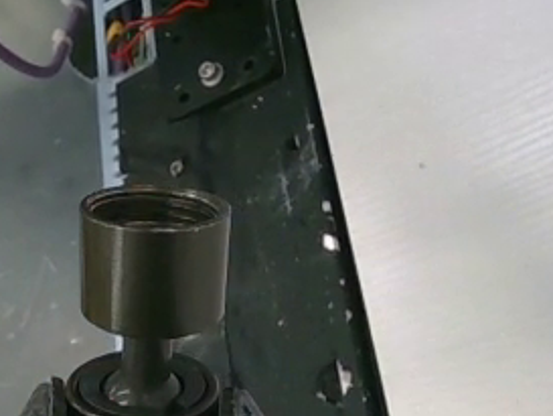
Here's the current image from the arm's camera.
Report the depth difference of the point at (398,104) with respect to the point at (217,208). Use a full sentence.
The distance from the camera to the point at (398,104) exceeds that to the point at (217,208) by 0.258 meters.

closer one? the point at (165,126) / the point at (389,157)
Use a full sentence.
Comparing the point at (165,126) with the point at (389,157), the nearer to the camera is the point at (389,157).

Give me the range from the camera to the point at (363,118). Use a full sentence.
Along the camera's viewing axis, the point at (363,118) is 0.388 meters out.

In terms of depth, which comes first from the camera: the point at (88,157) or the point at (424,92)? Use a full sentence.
Comparing how far the point at (88,157) and the point at (424,92) are from the camera, the nearer is the point at (424,92).

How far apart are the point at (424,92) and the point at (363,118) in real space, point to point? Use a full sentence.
Measured in 3D, the distance from the point at (424,92) to the point at (363,118) is 0.030 meters.

